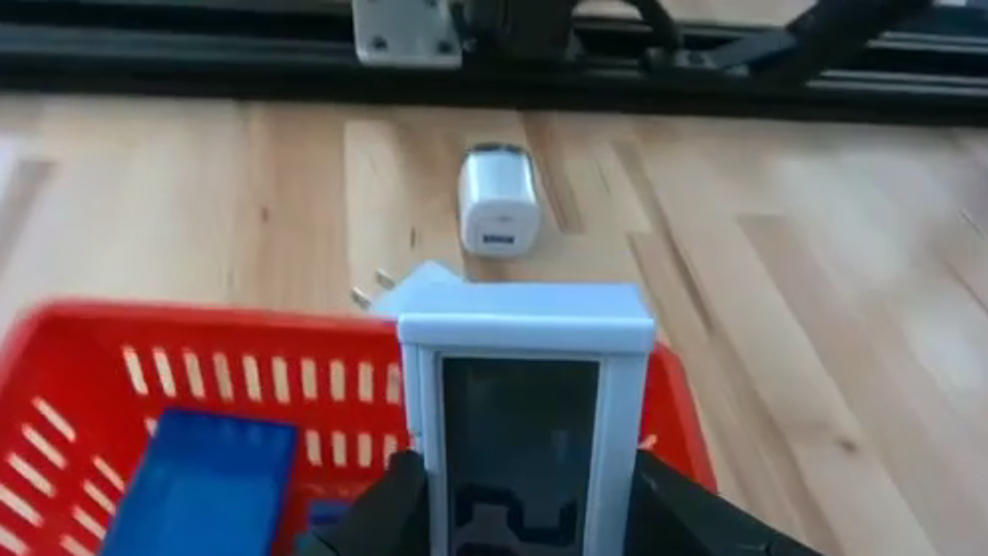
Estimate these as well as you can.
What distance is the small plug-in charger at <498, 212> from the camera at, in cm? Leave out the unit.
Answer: 24
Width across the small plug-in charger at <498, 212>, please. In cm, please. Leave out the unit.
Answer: 3
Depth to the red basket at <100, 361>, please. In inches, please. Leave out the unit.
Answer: 6
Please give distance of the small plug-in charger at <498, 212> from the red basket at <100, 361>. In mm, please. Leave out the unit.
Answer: 143
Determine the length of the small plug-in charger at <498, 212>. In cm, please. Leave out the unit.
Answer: 4
